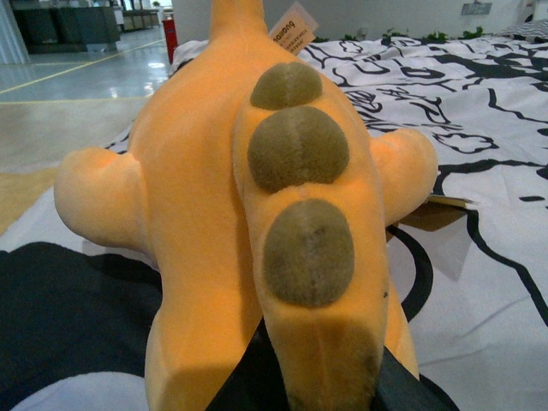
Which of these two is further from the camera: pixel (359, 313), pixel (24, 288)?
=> pixel (24, 288)
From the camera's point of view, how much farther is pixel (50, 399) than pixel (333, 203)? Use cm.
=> 7.4 cm
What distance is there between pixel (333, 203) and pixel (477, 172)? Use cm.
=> 26.5 cm
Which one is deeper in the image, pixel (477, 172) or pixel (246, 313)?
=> pixel (477, 172)
